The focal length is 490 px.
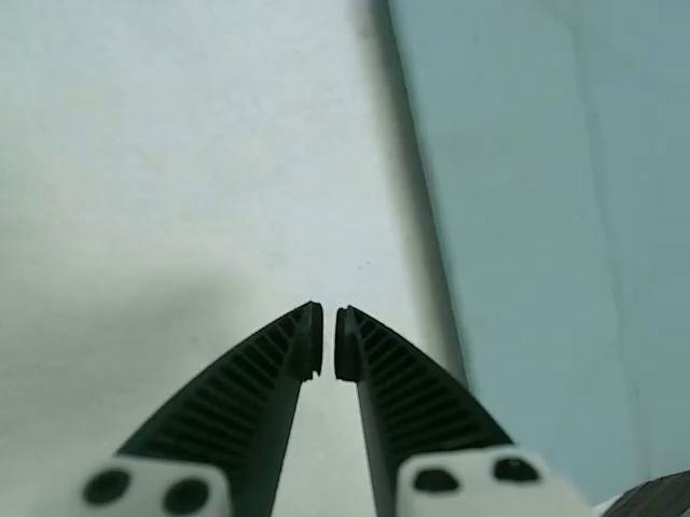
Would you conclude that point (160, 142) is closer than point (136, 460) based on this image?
No

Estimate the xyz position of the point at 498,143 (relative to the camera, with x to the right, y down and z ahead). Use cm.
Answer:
(5.8, -3.9, 17.7)

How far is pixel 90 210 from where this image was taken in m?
0.163

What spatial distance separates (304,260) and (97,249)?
0.227 feet

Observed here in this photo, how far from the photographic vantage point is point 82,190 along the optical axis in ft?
0.530

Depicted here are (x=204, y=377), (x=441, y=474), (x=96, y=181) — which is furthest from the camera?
(x=96, y=181)

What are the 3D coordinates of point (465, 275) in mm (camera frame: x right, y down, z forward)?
(46, 8, 177)

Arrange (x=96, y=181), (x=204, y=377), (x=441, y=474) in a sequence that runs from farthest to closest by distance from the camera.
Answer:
(x=96, y=181)
(x=204, y=377)
(x=441, y=474)

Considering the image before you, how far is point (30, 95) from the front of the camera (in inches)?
6.15

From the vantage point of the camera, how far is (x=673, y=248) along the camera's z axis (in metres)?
0.193

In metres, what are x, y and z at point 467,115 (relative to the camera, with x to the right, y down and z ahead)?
(0.046, -0.049, 0.175)

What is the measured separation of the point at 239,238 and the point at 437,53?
0.309ft

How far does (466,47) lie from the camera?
0.566 feet

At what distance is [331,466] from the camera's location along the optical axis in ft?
0.609

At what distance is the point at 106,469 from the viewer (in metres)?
0.079

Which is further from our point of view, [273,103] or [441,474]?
[273,103]

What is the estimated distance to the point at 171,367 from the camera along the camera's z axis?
172 millimetres

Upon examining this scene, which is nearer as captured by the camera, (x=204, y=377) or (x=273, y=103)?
(x=204, y=377)

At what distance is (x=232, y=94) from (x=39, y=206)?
0.073 metres

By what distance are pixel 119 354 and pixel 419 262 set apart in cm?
11.1

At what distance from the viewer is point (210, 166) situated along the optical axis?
0.167m

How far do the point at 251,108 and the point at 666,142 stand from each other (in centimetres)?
15.7

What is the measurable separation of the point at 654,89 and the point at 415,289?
11.8 centimetres
